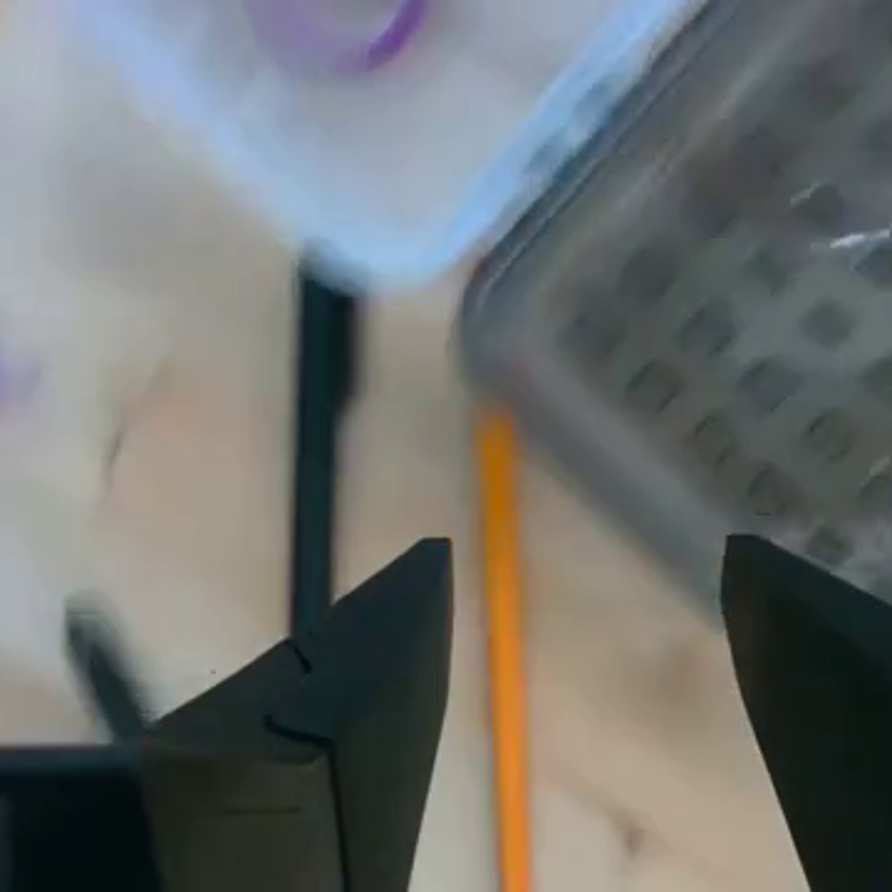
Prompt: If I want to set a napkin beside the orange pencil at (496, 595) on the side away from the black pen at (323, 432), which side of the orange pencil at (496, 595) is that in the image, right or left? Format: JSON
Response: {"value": "right"}

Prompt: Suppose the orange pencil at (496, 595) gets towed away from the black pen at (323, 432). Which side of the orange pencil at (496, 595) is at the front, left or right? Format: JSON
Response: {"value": "right"}

